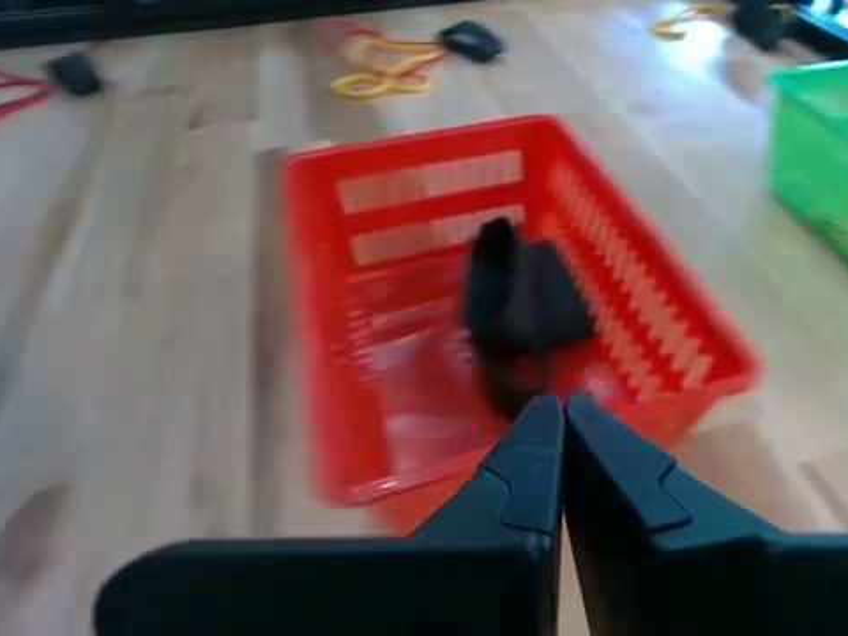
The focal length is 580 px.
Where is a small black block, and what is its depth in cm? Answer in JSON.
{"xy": [73, 76], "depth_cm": 38.4}
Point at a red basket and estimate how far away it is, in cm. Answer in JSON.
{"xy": [396, 196], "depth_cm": 23.9}
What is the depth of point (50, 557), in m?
0.170
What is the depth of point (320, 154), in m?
0.220
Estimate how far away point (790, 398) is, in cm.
21.0
